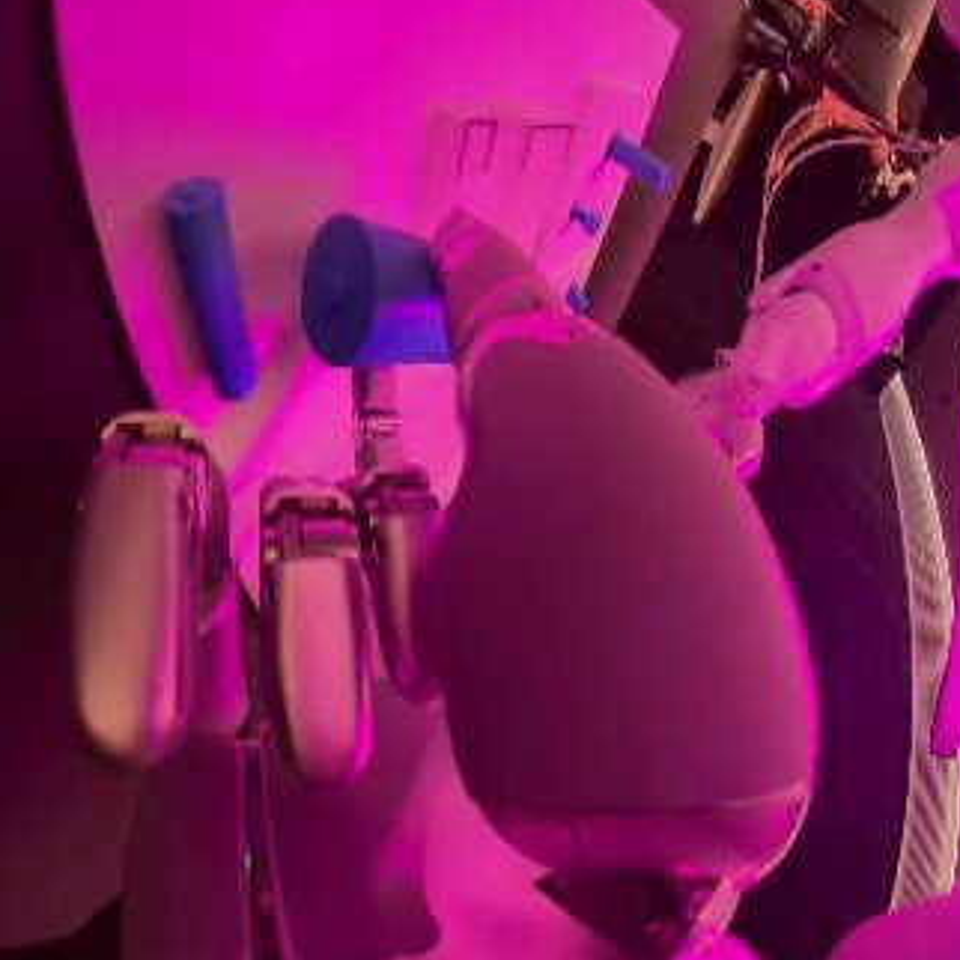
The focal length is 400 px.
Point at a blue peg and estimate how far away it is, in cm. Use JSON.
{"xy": [210, 284], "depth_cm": 7.8}
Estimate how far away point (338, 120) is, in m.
0.10
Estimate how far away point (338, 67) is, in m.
0.09
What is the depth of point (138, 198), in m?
0.07
